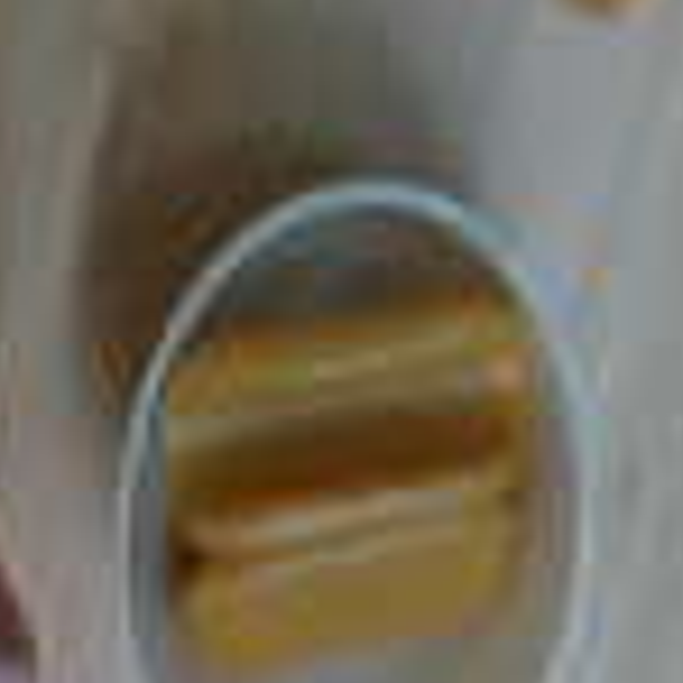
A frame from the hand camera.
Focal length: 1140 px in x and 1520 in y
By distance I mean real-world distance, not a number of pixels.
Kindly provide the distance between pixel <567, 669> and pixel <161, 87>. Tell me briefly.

That's roughly 141 millimeters.

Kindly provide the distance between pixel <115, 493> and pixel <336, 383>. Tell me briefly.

That's roughly 64 millimeters.

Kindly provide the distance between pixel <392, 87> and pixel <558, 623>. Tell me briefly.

That's roughly 90 millimeters.

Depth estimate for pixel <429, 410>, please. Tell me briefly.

About 225 millimeters.

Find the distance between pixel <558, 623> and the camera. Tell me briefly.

Approximately 232 millimeters.

